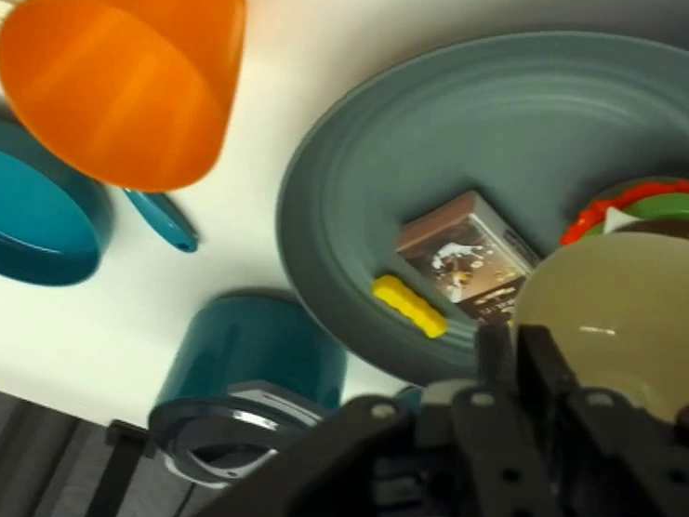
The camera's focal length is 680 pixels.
Under 27 inches from the camera, the spot at (35, 149)? Yes
Under 8 inches from the camera, the spot at (684, 186)? No
Under 30 inches from the camera, the spot at (488, 288)? Yes
Under 7 inches from the camera, the spot at (541, 256)? No
Under 20 inches from the camera, the spot at (684, 139)? Yes
Under 20 inches from the camera, the spot at (240, 54)? Yes
Tell me how far into the scene the spot at (375, 24) sits, measured from the camera. I need it in inches. Number only. 11.3
